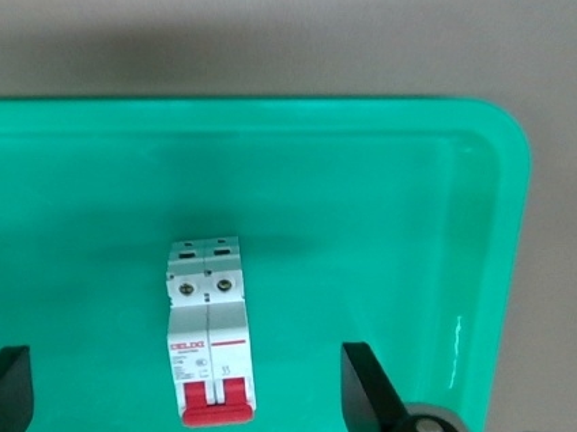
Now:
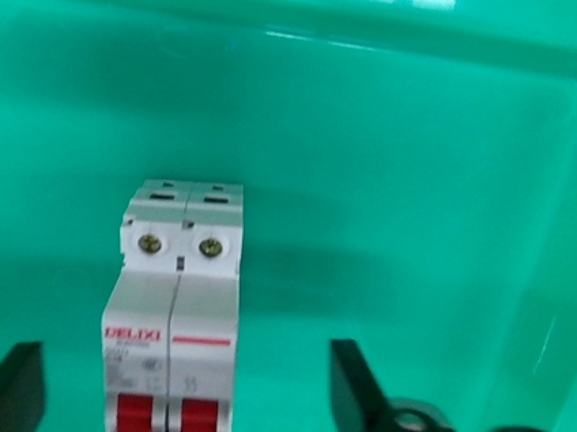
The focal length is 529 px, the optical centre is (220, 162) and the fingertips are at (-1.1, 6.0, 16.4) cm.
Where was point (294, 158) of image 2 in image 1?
[268, 213]
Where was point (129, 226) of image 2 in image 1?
[172, 279]
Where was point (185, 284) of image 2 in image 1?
[212, 309]
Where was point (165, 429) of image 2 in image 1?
[215, 400]
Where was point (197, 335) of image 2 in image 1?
[225, 339]
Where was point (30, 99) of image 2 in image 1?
[88, 204]
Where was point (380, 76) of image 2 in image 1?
[316, 154]
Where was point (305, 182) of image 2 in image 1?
[278, 227]
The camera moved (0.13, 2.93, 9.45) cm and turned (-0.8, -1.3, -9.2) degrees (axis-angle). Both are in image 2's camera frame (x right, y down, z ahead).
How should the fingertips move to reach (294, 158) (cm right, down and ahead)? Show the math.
Match in image 1: (268, 213)
Lens distortion: small
With the camera's turn undone = (268, 213) rotated by (0.8, 1.3, 9.2) degrees = (272, 214)
Shift in y = 214 - 158 = 56 px
Pixels from centre = 214 - 162 = 52 px
Depth = (focal length * move down - pixels from centre * move ahead) / shift = (529 * 2.93 - 52 * 9.45) / 56 = (1549.97 - 491.4) / 56 = 1058.57 / 56 = 18.9 cm
Right of the camera = (x - centre x) * depth / focal length = (294 - 220) * 18.9 / 529 = 2.6 cm
Down from the camera = (y - centre y) * depth / focal length = (158 - 162) * 18.9 / 529 = -0.1 cm
From the fingertips = (right, down, depth) - fingertips = (2.6, -0.1, 18.9) - (-1.1, 6.0, 16.4) = (3.7, -6.1, 2.5) cm
If I closed now, would that point be between the fingertips? no
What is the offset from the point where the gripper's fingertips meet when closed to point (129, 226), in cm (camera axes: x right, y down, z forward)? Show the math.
Match in image 1: (172, 279)
Lens distortion: small
With the camera's turn undone = (172, 279) rotated by (0.8, 1.3, 9.2) degrees = (167, 263)
Shift in x = 167 - 129 = 38 px
Pixels from centre = 167 - 220 = -53 px
Depth = (focal length * move right - pixels from centre * move ahead) / shift = (529 * 0.13 - (-53) * 9.45) / 38 = (68.77 - (-500.85)) / 38 = 569.62 / 38 = 15.0 cm
Right of the camera = (x - centre x) * depth / focal length = (129 - 220) * 15.0 / 529 = -2.6 cm
Down from the camera = (y - centre y) * depth / focal length = (226 - 162) * 15.0 / 529 = 1.8 cm
From the fingertips = (right, down, depth) - fingertips = (-2.6, 1.8, 15.0) - (-1.1, 6.0, 16.4) = (-1.5, -4.2, -1.4) cm
If I closed now, would that point be between the fingertips? no
